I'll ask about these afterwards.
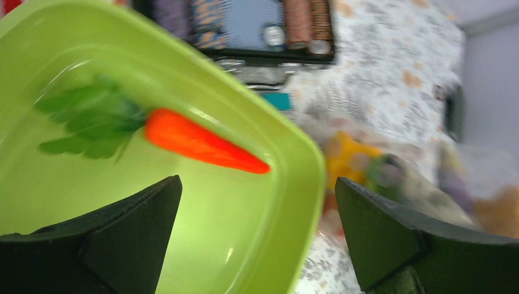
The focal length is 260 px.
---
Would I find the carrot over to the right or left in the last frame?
left
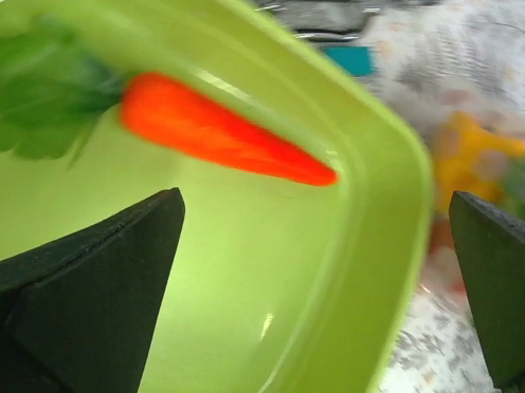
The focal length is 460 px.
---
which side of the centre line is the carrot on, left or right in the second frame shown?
left
